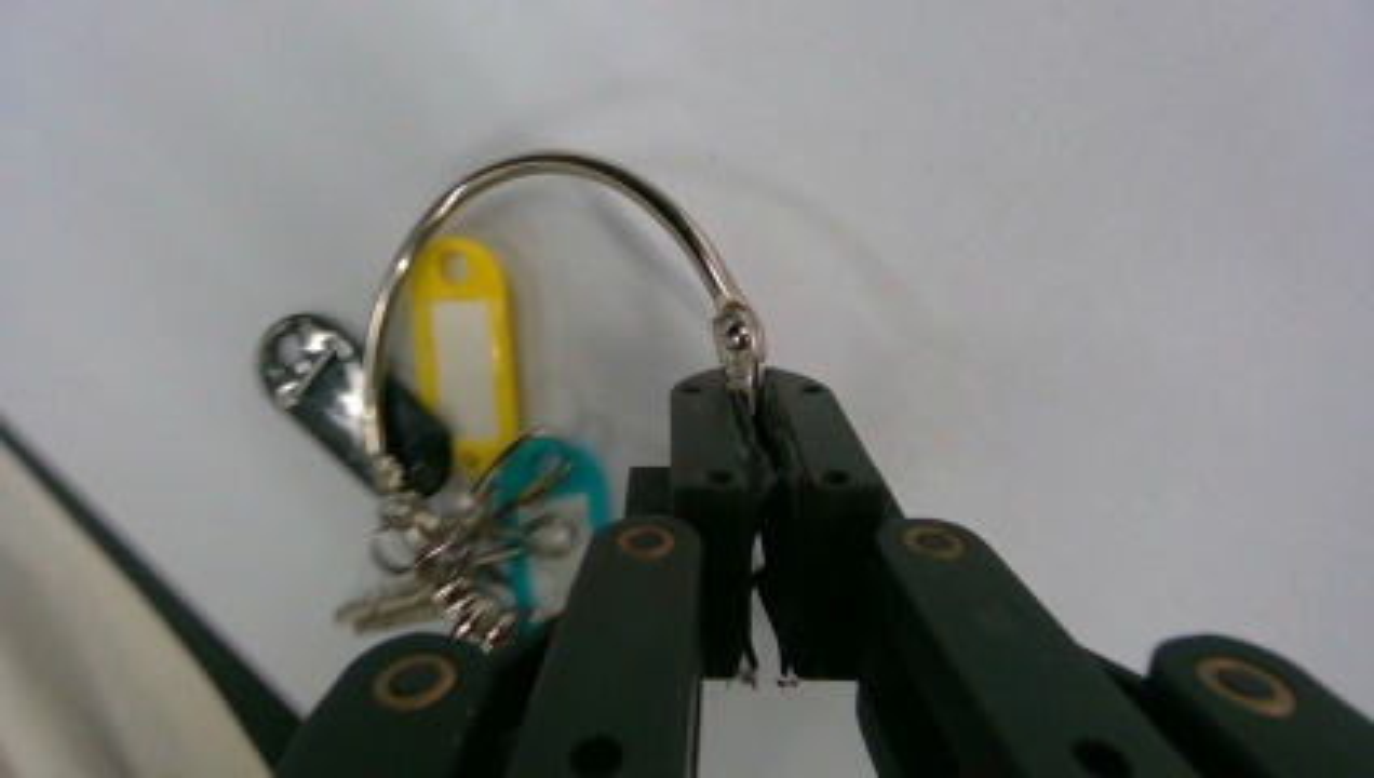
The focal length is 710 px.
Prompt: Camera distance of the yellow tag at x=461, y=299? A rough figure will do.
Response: It's 14 cm away.

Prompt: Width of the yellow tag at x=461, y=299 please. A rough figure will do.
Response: Around 2 cm across.

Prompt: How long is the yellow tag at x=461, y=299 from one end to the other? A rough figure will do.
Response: close to 5 cm

